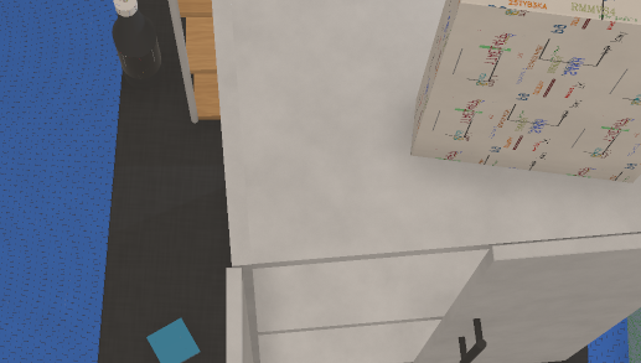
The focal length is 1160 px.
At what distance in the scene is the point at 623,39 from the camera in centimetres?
78.8

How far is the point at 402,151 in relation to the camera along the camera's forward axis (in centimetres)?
105.1

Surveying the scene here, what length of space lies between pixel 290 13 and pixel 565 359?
0.782m

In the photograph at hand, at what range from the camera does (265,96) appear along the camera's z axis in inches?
41.86

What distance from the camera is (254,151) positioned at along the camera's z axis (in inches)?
41.18

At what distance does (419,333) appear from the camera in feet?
5.361

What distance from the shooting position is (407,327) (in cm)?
163.6

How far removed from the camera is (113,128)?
2.688 meters

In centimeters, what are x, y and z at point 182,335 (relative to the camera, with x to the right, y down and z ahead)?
(-19.5, 21.8, 163.2)

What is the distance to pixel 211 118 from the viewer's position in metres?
1.740

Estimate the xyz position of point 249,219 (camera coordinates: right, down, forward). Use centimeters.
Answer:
(-6.3, 3.4, 102.5)

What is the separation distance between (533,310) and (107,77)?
66.30 inches

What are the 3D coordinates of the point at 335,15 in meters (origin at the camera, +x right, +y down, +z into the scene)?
(0.014, -0.156, 1.092)

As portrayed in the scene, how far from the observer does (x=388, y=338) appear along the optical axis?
64.19 inches
